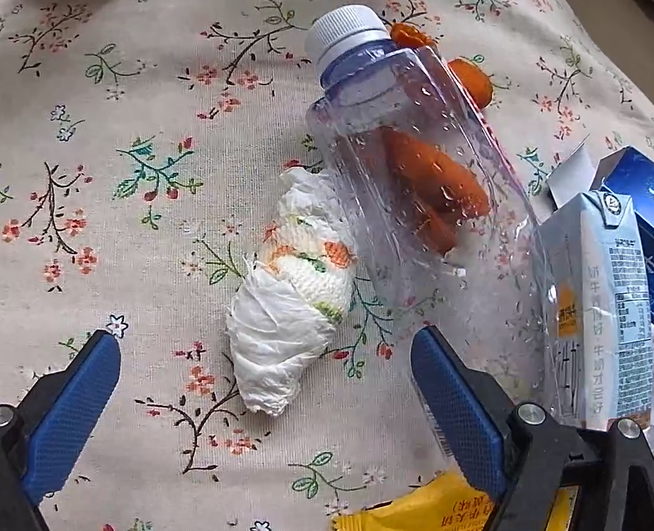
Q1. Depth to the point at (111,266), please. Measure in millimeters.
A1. 142 mm.

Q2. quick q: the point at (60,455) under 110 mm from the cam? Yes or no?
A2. Yes.

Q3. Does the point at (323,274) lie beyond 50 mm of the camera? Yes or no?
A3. Yes.

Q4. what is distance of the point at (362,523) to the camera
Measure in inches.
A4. 5.5 in.

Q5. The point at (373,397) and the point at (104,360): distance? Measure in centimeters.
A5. 10.3 cm.

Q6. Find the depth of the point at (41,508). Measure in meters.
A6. 0.117 m.

